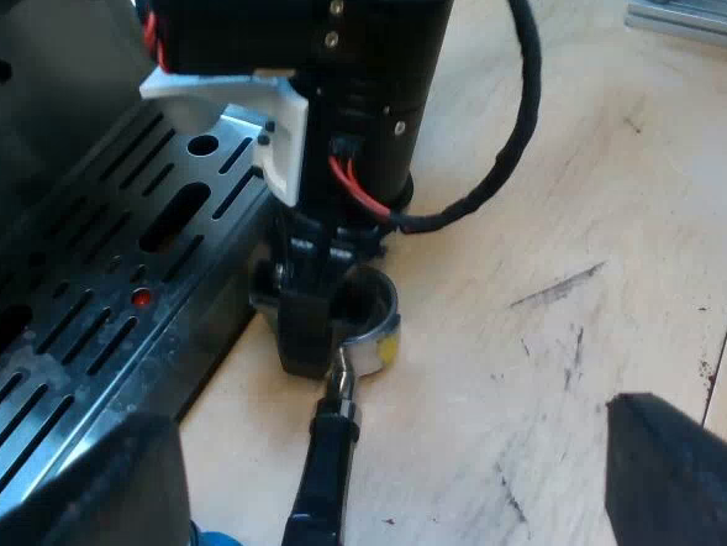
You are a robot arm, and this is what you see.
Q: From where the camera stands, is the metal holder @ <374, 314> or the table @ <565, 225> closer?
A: The metal holder.
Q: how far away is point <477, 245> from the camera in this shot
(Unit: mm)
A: About 470 millimetres.
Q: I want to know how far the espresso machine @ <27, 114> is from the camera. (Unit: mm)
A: About 407 millimetres.
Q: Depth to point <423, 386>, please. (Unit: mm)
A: About 408 millimetres.
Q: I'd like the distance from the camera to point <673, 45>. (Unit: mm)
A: About 589 millimetres.
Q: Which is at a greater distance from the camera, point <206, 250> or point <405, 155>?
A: Point <206, 250>.
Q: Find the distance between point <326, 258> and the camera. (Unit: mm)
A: About 333 millimetres.
